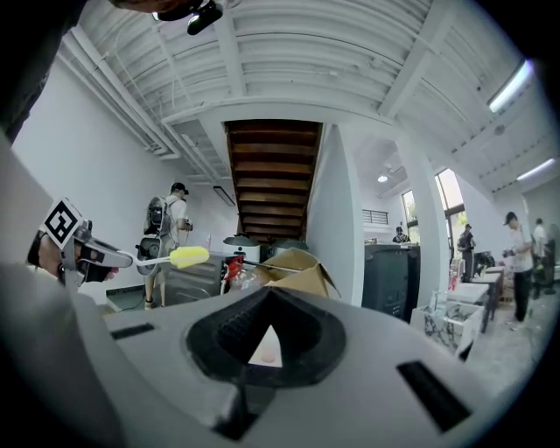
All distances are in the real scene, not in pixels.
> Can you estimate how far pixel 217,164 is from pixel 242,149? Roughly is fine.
Just about 3 feet.
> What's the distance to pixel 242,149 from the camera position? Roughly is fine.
The depth is 5 feet.
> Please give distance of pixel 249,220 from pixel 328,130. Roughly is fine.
Roughly 7 feet.
